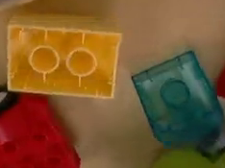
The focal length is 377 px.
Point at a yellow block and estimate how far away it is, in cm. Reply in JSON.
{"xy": [63, 57], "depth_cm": 16.5}
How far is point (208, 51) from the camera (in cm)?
18.2
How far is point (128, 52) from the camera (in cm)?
18.4
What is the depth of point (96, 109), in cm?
19.8
